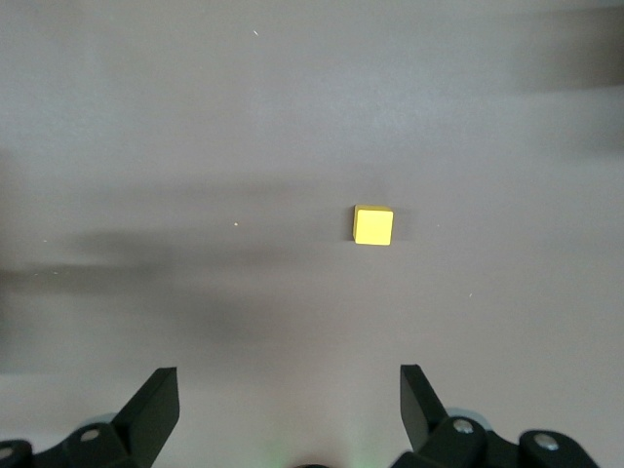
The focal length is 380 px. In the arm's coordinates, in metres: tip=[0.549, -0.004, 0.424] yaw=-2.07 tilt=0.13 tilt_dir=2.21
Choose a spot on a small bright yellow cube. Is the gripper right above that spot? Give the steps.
Small bright yellow cube: pixel (371, 219)
Going straight down, the gripper lands at: (319, 211)
Error right in the image ~ 0.076 m
Error up in the image ~ -0.005 m
Image right, in the arm's axes = (cos(yaw), sin(yaw)) = (cos(-2.07), sin(-2.07)) = (-0.479, -0.878)
Image up, in the arm's axes = (-sin(yaw), cos(yaw)) = (0.878, -0.479)
Move = error right * image right + error up * image up = 0.076 * (-0.479, -0.878) + (-0.005) * (0.878, -0.479) = (-0.041, -0.064) m
New position = tip + move = (0.549, -0.004) + (-0.041, -0.064) = (0.508, -0.068) m
Distance to move = sqrt((-0.041)**2 + (-0.064)**2) = 0.076 m
Lined up (within 0.02 m)? 0.076 >= 0.02, so no
